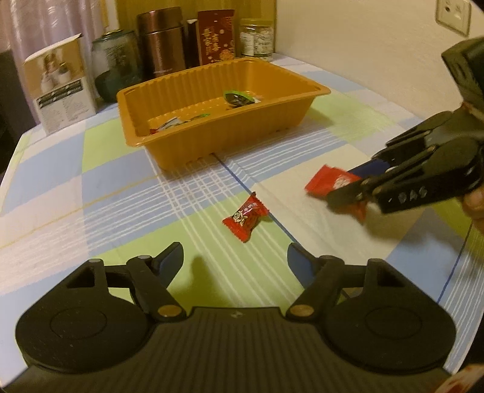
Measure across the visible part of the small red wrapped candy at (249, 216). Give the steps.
Physical span ≈ 3.7 cm
Endpoints: (232, 233), (263, 204)
Span in pixels = √((263 − 232)² + (233 − 204)²) = 42 px
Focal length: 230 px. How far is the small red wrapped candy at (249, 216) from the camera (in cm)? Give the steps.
Distance = focal length × physical span / span in pixels = 230 × 3.7 / 42 = 20.3 cm
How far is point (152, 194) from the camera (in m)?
0.236
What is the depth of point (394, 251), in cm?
17.3
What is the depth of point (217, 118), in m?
0.220
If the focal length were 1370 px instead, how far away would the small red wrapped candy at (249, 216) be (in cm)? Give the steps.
Distance = focal length × physical span / span in pixels = 1370 × 3.7 / 42 = 120.7 cm
